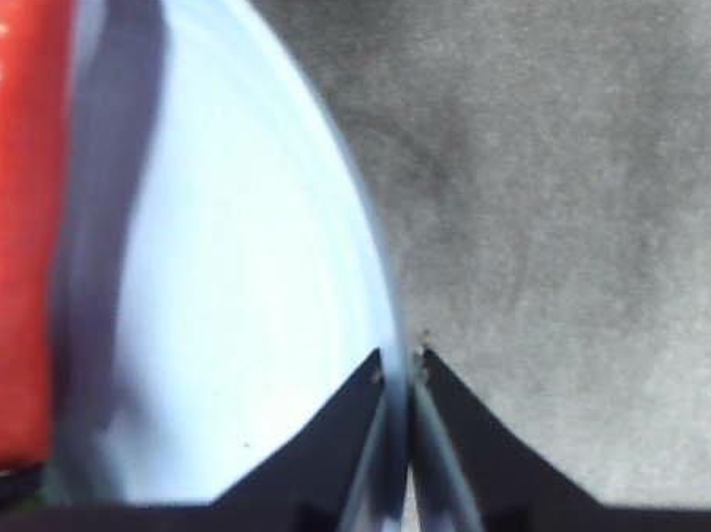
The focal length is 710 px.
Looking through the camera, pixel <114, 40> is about 17 centimetres away.
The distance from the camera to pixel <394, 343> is 12 centimetres.
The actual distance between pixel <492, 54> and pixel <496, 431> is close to 18 centimetres.
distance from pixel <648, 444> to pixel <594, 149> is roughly 9 centimetres
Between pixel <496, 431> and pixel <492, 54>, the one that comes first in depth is pixel <496, 431>.
